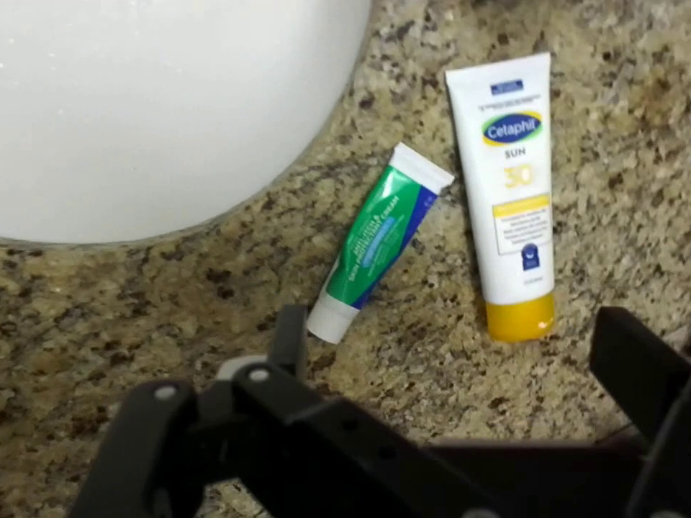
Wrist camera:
distance camera to the spot at (71, 237) ... 28.3 centimeters
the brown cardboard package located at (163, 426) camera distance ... No brown cardboard package in this image
white tube in view ... Yes
